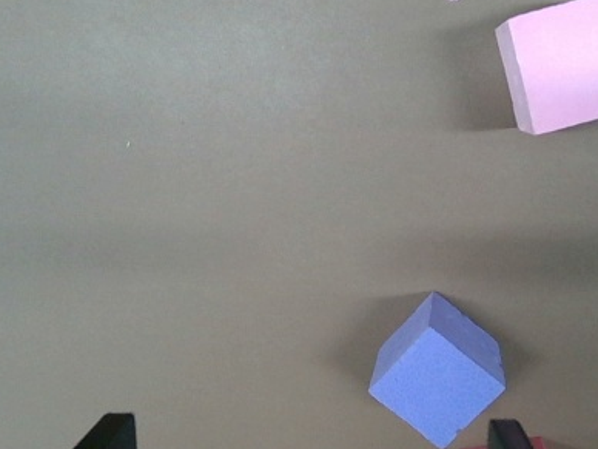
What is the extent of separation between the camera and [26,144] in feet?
1.44

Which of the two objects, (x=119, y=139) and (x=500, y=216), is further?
(x=119, y=139)

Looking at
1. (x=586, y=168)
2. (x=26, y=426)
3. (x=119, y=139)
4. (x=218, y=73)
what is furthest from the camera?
(x=26, y=426)

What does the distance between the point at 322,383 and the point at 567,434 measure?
17.7 centimetres

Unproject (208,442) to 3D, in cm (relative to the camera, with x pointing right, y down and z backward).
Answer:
(-6.9, 16.8, -46.7)

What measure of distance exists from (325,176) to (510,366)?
0.18 meters

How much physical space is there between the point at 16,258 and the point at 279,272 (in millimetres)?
202

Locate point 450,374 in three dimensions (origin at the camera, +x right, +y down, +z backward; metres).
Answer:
(0.090, 0.089, -0.348)

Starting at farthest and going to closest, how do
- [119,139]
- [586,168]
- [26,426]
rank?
[26,426], [119,139], [586,168]

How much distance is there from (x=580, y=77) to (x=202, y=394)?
1.112 feet

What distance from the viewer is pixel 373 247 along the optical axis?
40.2cm

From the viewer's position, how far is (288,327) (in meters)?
0.43

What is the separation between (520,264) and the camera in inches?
15.11

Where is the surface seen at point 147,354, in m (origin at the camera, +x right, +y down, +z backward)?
(-0.113, 0.097, -0.459)

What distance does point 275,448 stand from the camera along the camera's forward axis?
0.46 meters

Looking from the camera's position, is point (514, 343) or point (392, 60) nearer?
point (392, 60)

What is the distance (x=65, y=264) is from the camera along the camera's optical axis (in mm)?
456

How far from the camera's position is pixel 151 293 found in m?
0.45

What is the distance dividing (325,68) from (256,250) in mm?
132

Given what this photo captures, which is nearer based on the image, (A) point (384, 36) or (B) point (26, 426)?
(A) point (384, 36)

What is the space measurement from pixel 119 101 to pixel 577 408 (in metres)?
0.38

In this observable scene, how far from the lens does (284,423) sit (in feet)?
1.48

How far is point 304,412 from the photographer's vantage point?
0.44 m
